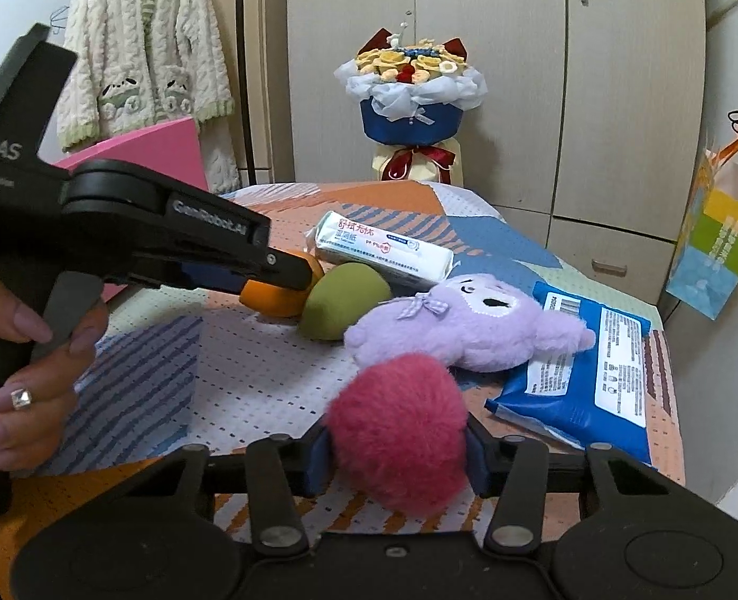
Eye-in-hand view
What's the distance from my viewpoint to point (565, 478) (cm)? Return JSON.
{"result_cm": 7.7}
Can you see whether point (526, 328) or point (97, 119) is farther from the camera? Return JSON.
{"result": "point (97, 119)"}
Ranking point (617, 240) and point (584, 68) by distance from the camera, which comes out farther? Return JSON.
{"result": "point (617, 240)"}
